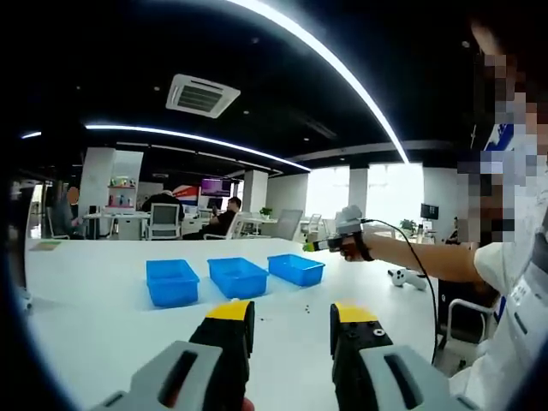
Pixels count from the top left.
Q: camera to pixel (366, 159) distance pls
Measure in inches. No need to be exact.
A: 159 inches
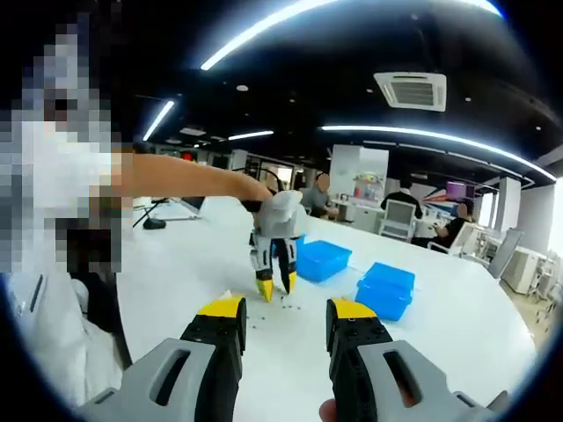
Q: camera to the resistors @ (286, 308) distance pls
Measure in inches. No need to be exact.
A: 13 inches
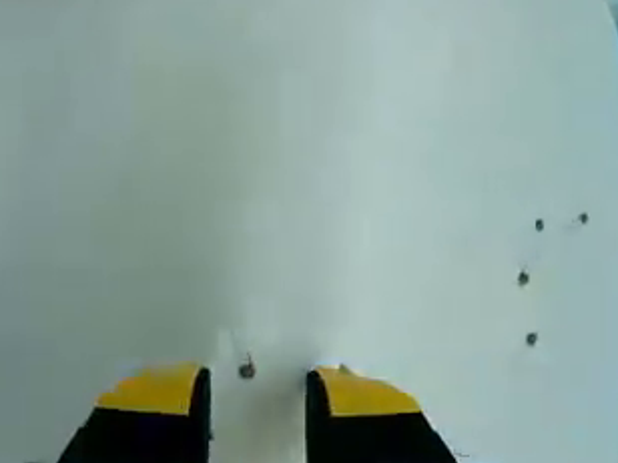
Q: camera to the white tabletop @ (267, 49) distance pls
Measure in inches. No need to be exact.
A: 6 inches
